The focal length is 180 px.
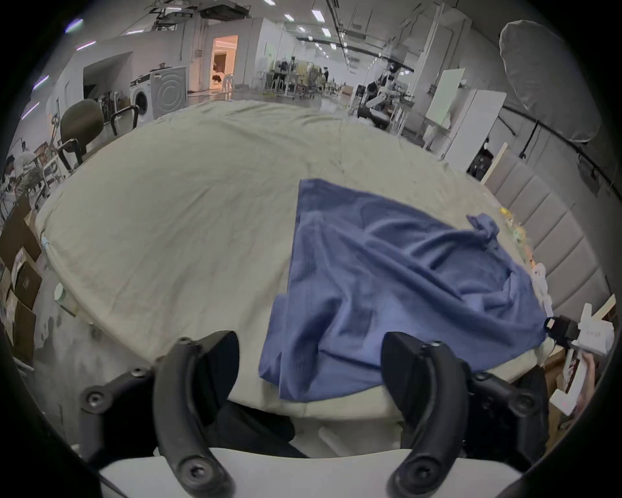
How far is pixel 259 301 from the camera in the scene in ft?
0.544

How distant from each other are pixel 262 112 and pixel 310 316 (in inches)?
30.49

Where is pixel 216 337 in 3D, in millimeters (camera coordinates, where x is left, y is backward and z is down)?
(49, -80, 45)

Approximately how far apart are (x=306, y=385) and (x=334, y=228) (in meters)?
0.178

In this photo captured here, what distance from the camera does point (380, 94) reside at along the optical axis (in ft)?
8.861

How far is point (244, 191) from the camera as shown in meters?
0.256

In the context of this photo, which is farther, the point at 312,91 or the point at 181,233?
the point at 312,91

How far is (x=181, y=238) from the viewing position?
0.187 m

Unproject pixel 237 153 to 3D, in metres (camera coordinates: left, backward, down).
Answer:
(0.149, -0.325, -0.196)

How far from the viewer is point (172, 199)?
22.2cm

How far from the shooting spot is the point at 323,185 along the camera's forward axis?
11.52 inches

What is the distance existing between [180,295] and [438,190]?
62.8 cm

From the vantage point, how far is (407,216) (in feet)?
0.932

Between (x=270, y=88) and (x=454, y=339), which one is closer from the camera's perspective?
(x=454, y=339)

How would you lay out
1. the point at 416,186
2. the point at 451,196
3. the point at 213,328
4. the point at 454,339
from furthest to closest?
the point at 451,196 → the point at 416,186 → the point at 454,339 → the point at 213,328

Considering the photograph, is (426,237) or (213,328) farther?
(426,237)

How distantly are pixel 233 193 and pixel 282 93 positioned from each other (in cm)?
579.7

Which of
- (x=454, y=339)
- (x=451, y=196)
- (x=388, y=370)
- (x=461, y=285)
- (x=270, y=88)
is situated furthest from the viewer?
(x=270, y=88)

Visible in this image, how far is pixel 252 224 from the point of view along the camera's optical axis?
0.726 ft

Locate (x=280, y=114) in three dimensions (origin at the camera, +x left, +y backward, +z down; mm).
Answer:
(123, -596, -535)

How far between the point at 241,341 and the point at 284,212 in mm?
169

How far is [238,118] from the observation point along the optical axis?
0.489m

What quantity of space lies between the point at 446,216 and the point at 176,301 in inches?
20.40
